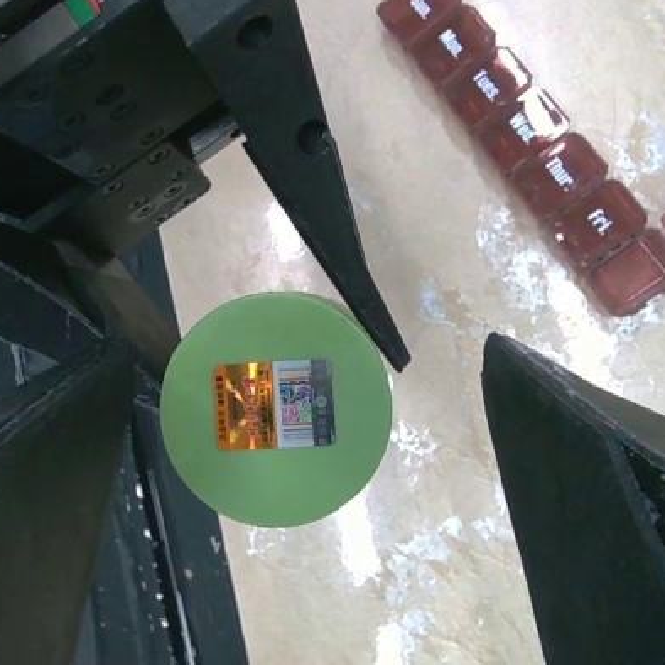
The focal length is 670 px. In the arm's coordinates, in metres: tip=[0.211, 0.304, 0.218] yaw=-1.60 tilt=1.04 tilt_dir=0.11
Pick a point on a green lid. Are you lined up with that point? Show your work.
Green lid: pixel (274, 399)
Going straight down, the gripper lands at: (305, 349)
Offset right in the image ≈ -0.005 m
Offset up in the image ≈ -0.010 m
Image right, in the arm's axes = (cos(yaw), sin(yaw)) = (cos(-1.60), sin(-1.60)) = (-0.029, -1.000)
Image up, in the arm's axes = (-sin(yaw), cos(yaw)) = (1.000, -0.029)
Move = offset right × image right + offset up × image up = -0.005 × (-0.029, -1.000) + (-0.010) × (1.000, -0.029) = (-0.010, 0.005) m
Target = tip + move = (0.211, 0.304) + (-0.010, 0.005) = (0.201, 0.309) m
Length of the move = √((-0.010)² + 0.005²) = 0.011 m
Lined up (within 0.02 m)? 0.011 < 0.02, so yes
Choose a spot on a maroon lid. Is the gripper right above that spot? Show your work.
Maroon lid: pixel (566, 171)
Going straight down, the gripper lands at: (305, 349)
Offset right in the image ≈ 0.082 m
Offset up in the image ≈ 0.088 m
Image right, in the arm's axes = (cos(yaw), sin(yaw)) = (cos(-1.60), sin(-1.60)) = (-0.029, -1.000)
Image up, in the arm's axes = (-sin(yaw), cos(yaw)) = (1.000, -0.029)
Move = offset right × image right + offset up × image up = 0.082 × (-0.029, -1.000) + 0.088 × (1.000, -0.029) = (0.086, -0.085) m
Target = tip + move = (0.211, 0.304) + (0.086, -0.085) = (0.297, 0.219) m
Length of the move = √(0.086² + (-0.085)²) = 0.121 m
Lined up (within 0.02 m)? 0.121 ≥ 0.02, so no
